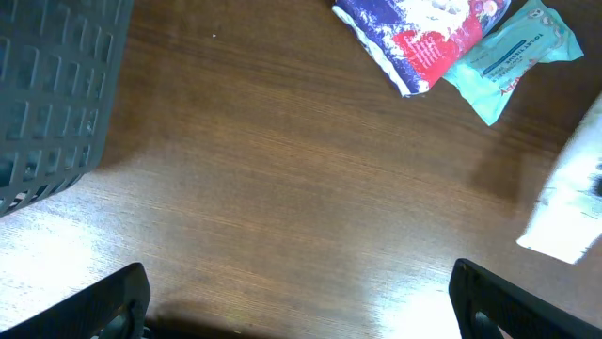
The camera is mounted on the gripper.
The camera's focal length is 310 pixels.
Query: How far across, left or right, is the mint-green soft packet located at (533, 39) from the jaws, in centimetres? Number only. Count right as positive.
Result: 23.4
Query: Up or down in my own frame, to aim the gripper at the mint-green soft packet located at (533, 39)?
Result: up
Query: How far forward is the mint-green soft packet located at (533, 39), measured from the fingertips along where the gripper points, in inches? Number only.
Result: 10.3
